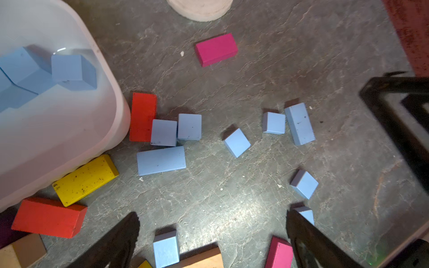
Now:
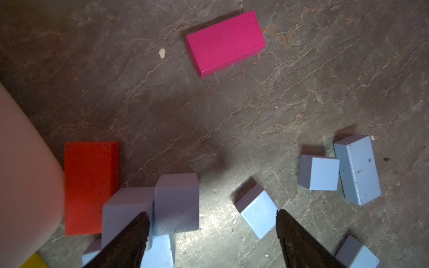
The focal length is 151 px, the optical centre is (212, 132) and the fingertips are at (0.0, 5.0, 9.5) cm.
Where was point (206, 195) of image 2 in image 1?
[204, 132]
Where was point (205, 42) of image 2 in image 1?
[205, 48]
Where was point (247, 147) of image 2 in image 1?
[229, 107]
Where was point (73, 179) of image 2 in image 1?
[135, 112]
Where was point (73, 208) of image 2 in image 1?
[134, 126]
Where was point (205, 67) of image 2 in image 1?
[205, 59]
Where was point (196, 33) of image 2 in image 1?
[201, 43]
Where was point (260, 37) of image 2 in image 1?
[234, 46]
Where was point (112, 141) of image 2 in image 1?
[154, 96]
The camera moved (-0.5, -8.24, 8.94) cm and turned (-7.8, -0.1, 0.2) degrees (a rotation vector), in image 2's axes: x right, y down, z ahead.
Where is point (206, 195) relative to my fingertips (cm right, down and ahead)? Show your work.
Match in image 1: (204, 132)
Lens distortion: small
Corrected for the turn = (204, 132) rotated by (7.8, 0.1, -0.2) degrees = (204, 111)
Disparity in y = 111 - 195 = -84 px
Pixels from centre = 111 - 132 = -21 px
Depth = (focal length × move down - pixels from centre × move ahead) / disparity = (151 × (-8.24) - (-21) × 8.94) / (-84) = (-1244.24 - (-187.74)) / (-84) = -1056.5 / (-84) = 12.6 cm
Right of the camera ≈ -0.6 cm
Down from the camera ≈ 4.8 cm
Offset = (right, down, depth) - fingertips = (-0.6, 4.8, 12.6) - (0.0, 5.0, 9.5) = (-0.6, -0.2, 3.1) cm
Would closing now pinch that exact spot? no
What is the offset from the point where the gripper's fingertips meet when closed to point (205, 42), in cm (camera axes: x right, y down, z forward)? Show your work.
Match in image 1: (205, 48)
Lens distortion: small, but non-square pixels can throw off triangulation
Depth by eye ≈ 11.6 cm
Right of the camera ≈ -0.6 cm
Down from the camera ≈ -6.5 cm
Offset = (right, down, depth) - fingertips = (-0.6, -6.5, 11.6) - (0.0, 5.0, 9.5) = (-0.6, -11.5, 2.1) cm
Would closing now pinch that exact spot? no
